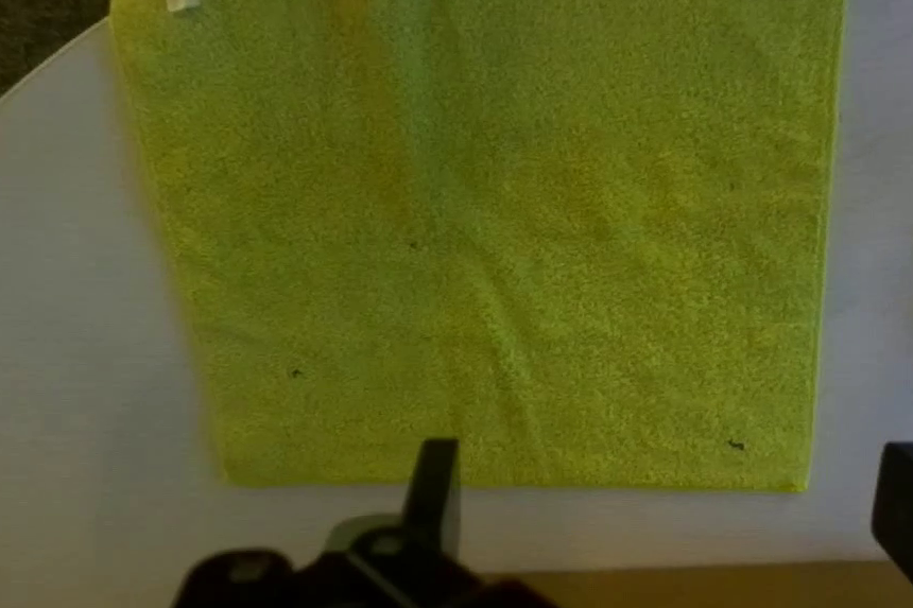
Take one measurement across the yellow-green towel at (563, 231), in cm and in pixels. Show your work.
Actual size ≈ 36.8 cm
Edge pixels: (161, 231), (824, 231)
Apparent size = 824 - 161 = 663 px
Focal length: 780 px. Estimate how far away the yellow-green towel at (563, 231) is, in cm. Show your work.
Depth = focal length × actual size / apparent size = 780 × 36.8 / 663 = 43.3 cm
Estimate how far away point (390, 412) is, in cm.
48.2
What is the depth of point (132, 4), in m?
0.394
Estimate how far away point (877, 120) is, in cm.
39.5
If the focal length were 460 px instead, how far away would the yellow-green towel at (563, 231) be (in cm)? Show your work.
Depth = focal length × actual size / apparent size = 460 × 36.8 / 663 = 25.5 cm
